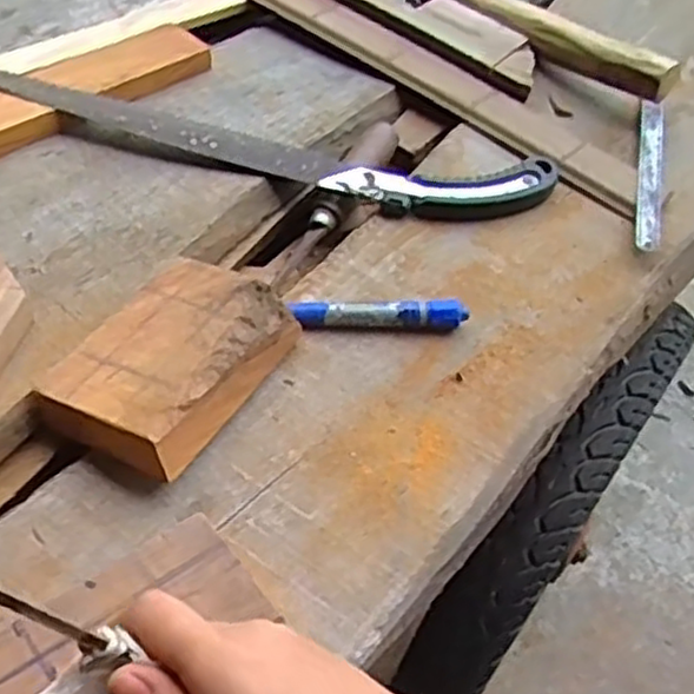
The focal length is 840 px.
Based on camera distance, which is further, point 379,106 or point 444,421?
point 379,106

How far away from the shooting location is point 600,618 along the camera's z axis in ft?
3.925

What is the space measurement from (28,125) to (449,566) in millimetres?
512

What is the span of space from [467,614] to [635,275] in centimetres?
31.1

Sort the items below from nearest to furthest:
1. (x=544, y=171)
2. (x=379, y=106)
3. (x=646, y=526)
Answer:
(x=544, y=171) < (x=379, y=106) < (x=646, y=526)

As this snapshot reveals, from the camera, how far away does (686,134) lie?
0.802 m

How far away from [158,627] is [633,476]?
1.172m

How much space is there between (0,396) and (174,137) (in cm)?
29.6

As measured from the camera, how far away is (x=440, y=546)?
51.2 cm

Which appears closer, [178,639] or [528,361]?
[178,639]

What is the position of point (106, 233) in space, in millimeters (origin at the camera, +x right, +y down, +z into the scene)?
(-187, -88, 654)

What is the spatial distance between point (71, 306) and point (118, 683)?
355mm

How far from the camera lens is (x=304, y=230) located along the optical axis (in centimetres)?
70.8

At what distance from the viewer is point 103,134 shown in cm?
73.4

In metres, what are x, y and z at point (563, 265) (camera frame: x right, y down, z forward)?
(0.173, -0.064, 0.679)

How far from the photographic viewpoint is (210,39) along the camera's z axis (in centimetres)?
86.7

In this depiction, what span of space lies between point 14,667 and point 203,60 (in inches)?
23.50

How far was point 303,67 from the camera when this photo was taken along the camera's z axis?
836 millimetres

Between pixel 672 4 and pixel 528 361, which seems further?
pixel 672 4

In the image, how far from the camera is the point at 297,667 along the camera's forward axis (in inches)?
12.13

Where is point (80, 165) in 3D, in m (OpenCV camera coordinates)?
(-0.226, -0.153, 0.714)

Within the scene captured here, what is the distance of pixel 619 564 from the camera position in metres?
1.244

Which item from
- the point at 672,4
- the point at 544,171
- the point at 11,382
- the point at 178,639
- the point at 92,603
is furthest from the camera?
the point at 672,4
